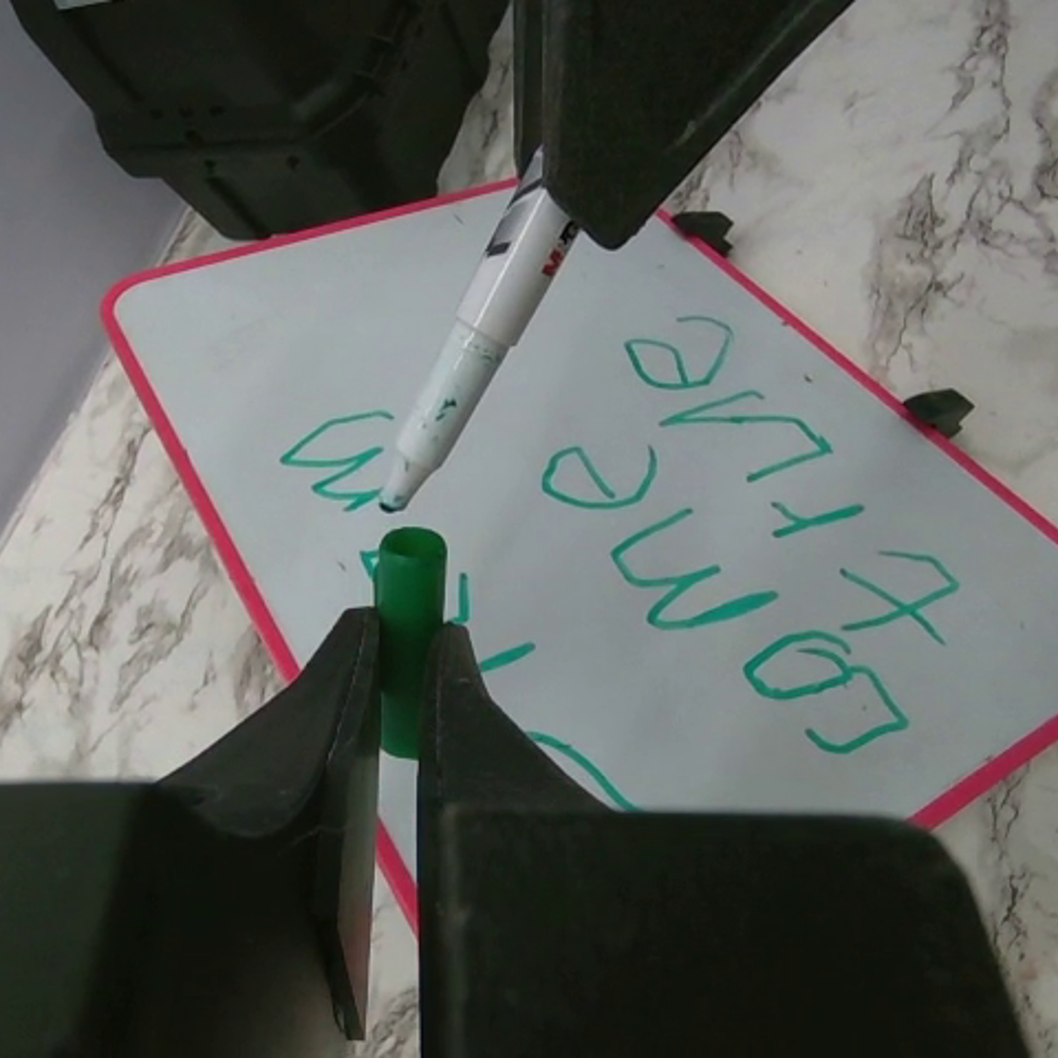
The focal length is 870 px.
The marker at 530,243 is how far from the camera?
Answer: The z-distance from the camera to the marker at 530,243 is 0.11 meters.
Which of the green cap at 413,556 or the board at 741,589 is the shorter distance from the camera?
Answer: Out of the green cap at 413,556 and the board at 741,589, closest to the camera is the green cap.
